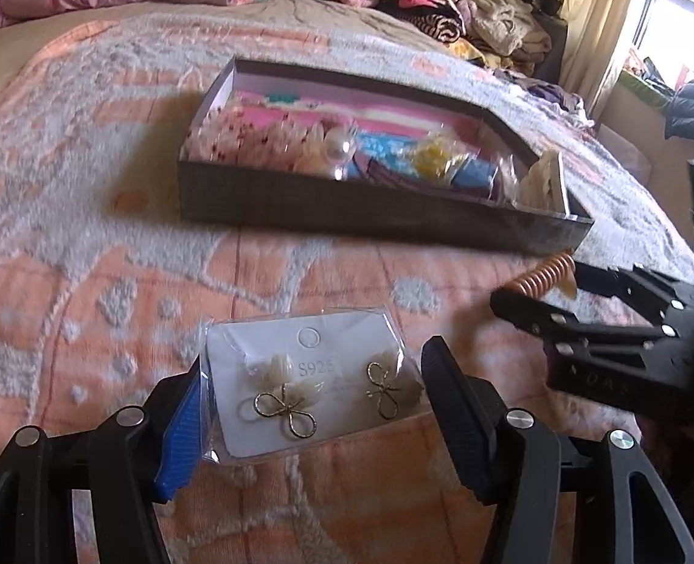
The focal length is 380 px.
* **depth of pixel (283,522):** 115 mm.
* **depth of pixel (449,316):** 198 mm.
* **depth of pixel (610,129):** 1383 mm.
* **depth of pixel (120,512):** 44 mm.
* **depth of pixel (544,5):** 1443 mm.
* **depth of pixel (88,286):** 146 mm.
